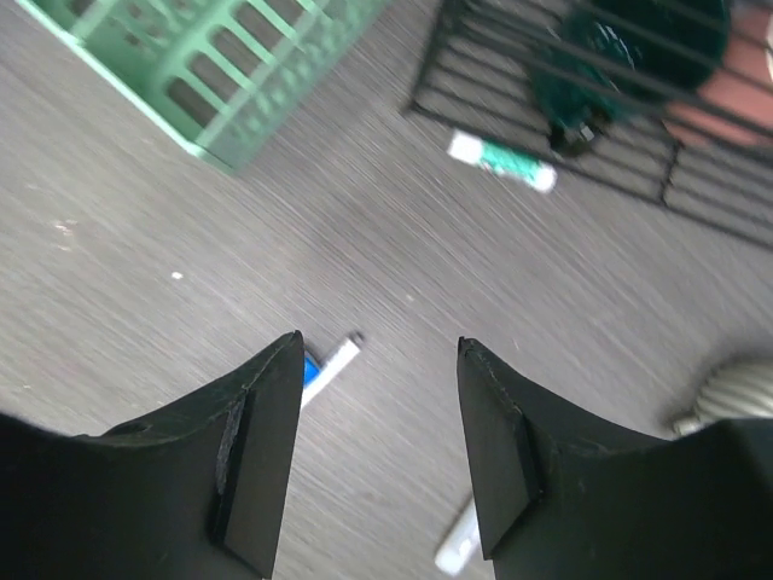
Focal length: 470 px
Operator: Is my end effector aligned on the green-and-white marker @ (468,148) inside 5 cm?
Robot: no
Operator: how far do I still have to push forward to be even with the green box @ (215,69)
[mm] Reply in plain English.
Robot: The approach-axis offset between the TCP and the green box @ (215,69) is 247 mm.
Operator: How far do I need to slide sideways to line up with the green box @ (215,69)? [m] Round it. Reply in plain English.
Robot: In the left-right direction, the green box @ (215,69) is displaced from the claw by 0.12 m to the left.
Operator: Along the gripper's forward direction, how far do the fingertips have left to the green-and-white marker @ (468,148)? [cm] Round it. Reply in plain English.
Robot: Counting only the direction the gripper points, the green-and-white marker @ (468,148) is ahead of the jaw tips by 21 cm.
